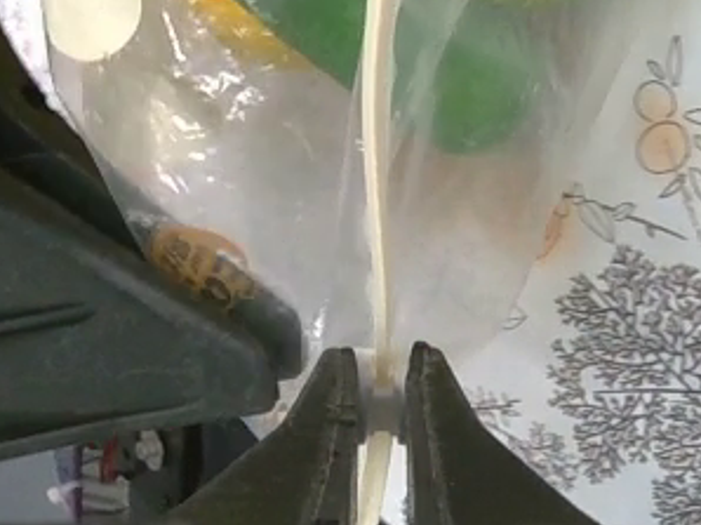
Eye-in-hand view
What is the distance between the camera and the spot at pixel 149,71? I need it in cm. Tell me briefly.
Seen from the camera, the spot at pixel 149,71 lies at a depth of 15.8 centimeters.

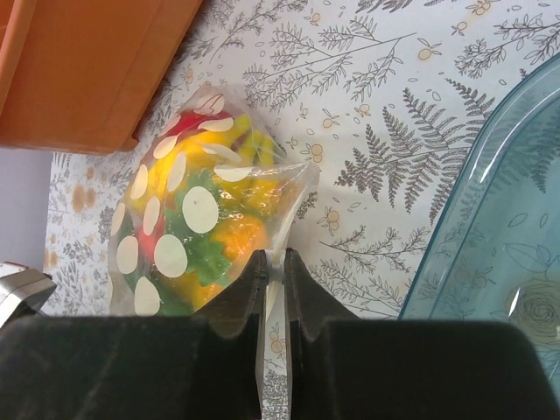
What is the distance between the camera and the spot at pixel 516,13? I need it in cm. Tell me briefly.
Seen from the camera, the spot at pixel 516,13 lies at a depth of 21.6 centimeters.

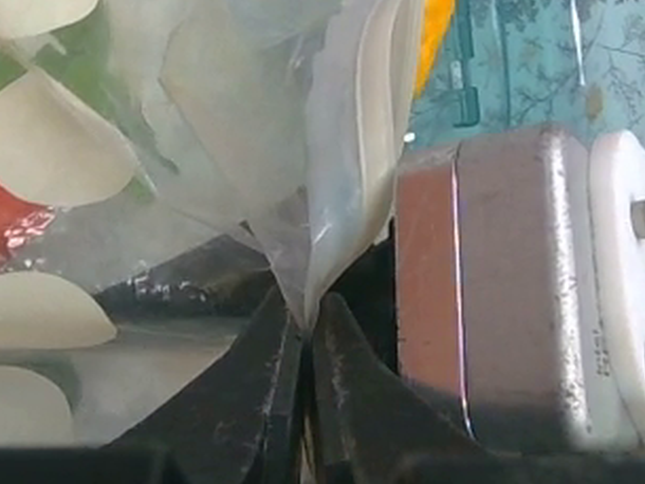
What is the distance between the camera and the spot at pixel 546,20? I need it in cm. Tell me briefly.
Seen from the camera, the spot at pixel 546,20 lies at a depth of 45.4 centimeters.

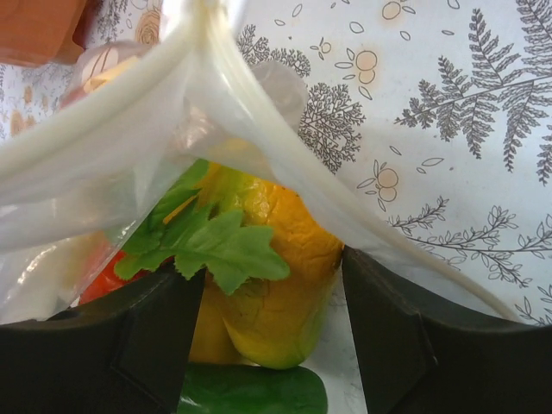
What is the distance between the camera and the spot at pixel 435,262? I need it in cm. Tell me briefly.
Seen from the camera, the spot at pixel 435,262 lies at a depth of 15.9 centimeters.

